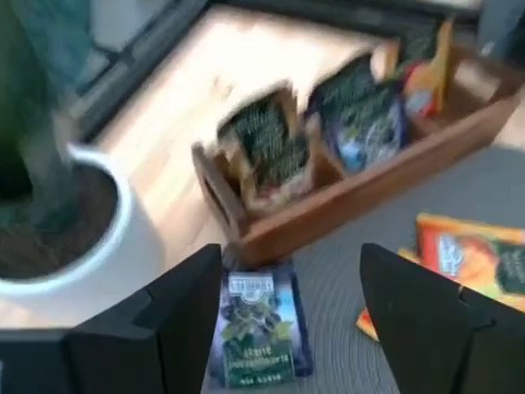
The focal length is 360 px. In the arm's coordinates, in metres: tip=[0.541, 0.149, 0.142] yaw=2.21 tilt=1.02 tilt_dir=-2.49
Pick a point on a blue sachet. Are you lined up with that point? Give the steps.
Blue sachet: pixel (257, 326)
Spot straight below the gripper: (284, 366)
Gap right in the image ≈ -0.016 m
Gap up in the image ≈ 0.023 m
Image right, in the arm's axes = (cos(yaw), sin(yaw)) = (cos(2.21), sin(2.21)) = (-0.597, 0.803)
Image up, in the arm's axes = (-sin(yaw), cos(yaw)) = (-0.803, -0.597)
Move = gap right × image right + gap up × image up = -0.016 × (-0.597, 0.803) + 0.023 × (-0.803, -0.597) = (-0.009, -0.027) m
Goal = tip + move = (0.541, 0.149) + (-0.009, -0.027) = (0.532, 0.122) m
Length of the move = √((-0.009)² + (-0.027)²) = 0.028 m
Lined up (within 0.02 m)? 0.028 ≥ 0.02, so no
